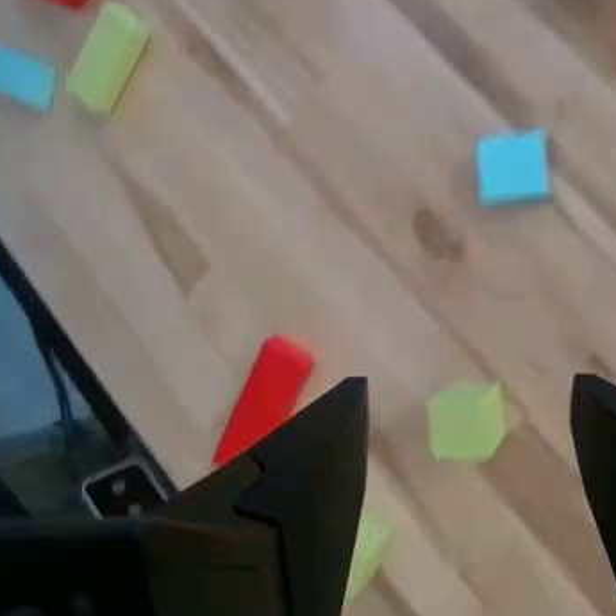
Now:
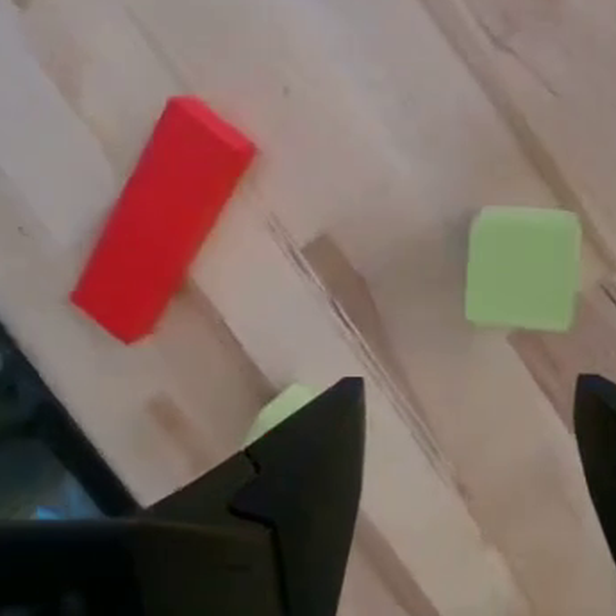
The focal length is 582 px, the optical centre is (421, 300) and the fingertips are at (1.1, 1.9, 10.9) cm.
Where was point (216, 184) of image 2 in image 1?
[292, 386]
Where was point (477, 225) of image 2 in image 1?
[433, 400]
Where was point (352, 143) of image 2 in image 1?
[367, 355]
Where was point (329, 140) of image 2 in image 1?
[354, 353]
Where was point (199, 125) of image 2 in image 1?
[282, 352]
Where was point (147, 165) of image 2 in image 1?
[253, 377]
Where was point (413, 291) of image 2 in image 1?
[413, 439]
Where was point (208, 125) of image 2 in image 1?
[287, 351]
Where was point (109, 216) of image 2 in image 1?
[232, 410]
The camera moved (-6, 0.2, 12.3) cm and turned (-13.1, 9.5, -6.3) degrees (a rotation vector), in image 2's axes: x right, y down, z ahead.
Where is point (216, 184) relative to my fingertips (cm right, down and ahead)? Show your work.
Match in image 1: (292, 386)
Lens distortion: small
Without the rotation = (292, 386) rotated by (13.1, -9.5, 6.3) degrees = (185, 232)
Shift in y = 232 − 184 = 48 px
Pixels from centre = 232 − 300 = -68 px
Depth = (focal length × move down − pixels from centre × move ahead) / shift = (582 × 0.2 − (-68) × 12.3) / 48 = (116.4 − (-836.4)) / 48 = 952.8 / 48 = 19.8 cm
Right of the camera = (x − centre x) × depth / focal length = (216 − 421) × 19.8 / 582 = -7.0 cm
Down from the camera = (y − centre y) × depth / focal length = (184 − 300) × 19.8 / 582 = -3.9 cm
Offset = (right, down, depth) − fingertips = (-7.0, -3.9, 19.8) − (1.1, 1.9, 10.9) = (-8.1, -5.8, 8.9) cm
If I closed now, would that point be between the fingertips? no
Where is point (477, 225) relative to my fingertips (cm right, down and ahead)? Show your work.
Match in image 1: (433, 400)
Lens distortion: small
Without the rotation = (433, 400) rotated by (13.1, -9.5, 6.3) degrees = (332, 262)
Shift in x = 332 − 477 = -145 px
Pixels from centre = 332 − 421 = -89 px
Depth = (focal length × move right − pixels from centre × move ahead) / shift = (582 × (-6) − (-89) × 12.3) / (-145) = (-3492 − (-1094.7)) / (-145) = -2397.3 / (-145) = 16.5 cm
Right of the camera = (x − centre x) × depth / focal length = (477 − 421) × 16.5 / 582 = 1.6 cm
Down from the camera = (y − centre y) × depth / focal length = (225 − 300) × 16.5 / 582 = -2.1 cm
Offset = (right, down, depth) − fingertips = (1.6, -2.1, 16.5) − (1.1, 1.9, 10.9) = (0.5, -4.0, 5.6) cm
If I closed now, would that point be between the fingertips? no
